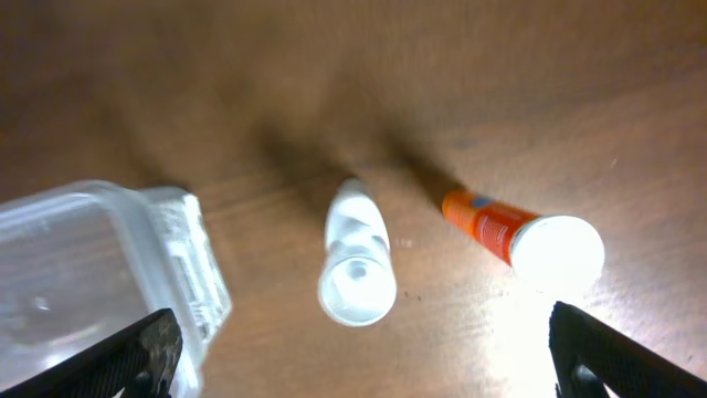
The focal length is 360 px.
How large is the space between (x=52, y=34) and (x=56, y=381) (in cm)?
30.6

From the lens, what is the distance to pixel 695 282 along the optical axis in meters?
0.282

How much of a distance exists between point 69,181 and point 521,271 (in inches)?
12.64

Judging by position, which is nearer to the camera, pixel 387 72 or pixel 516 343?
pixel 387 72

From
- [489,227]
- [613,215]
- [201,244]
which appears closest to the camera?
[489,227]

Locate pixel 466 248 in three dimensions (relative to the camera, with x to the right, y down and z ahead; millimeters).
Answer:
(91, 39, 280)

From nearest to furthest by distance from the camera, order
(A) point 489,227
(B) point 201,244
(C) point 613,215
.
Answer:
(A) point 489,227 → (B) point 201,244 → (C) point 613,215

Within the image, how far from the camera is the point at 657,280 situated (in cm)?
28.1

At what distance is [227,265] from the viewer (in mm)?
283

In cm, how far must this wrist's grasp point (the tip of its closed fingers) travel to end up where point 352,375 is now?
22.8

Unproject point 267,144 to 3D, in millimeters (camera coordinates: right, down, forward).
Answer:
(-62, -40, 271)

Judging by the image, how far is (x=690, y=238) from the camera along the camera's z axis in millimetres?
277

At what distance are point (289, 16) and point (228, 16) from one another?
4.5 centimetres

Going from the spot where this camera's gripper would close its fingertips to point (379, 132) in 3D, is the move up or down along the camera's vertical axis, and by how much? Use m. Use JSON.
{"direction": "up", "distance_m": 0.084}

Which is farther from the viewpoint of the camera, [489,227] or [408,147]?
[408,147]

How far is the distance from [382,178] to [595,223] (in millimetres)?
170

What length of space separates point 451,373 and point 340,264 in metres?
0.199

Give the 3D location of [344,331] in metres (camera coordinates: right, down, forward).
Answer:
(-0.005, 0.108, 0.289)

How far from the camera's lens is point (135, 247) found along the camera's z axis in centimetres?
17.8

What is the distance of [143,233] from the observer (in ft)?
0.589

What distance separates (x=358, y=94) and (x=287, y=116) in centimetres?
5.5

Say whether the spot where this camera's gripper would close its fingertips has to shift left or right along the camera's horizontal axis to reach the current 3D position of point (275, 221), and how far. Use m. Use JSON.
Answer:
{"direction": "left", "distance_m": 0.058}

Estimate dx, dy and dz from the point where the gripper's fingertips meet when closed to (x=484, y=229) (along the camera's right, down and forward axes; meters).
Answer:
(0.071, -0.018, 0.093)

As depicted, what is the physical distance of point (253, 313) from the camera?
28.8cm

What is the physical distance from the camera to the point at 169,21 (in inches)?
10.29

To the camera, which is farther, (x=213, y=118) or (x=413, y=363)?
(x=413, y=363)

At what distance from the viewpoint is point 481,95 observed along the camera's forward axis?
0.872 feet
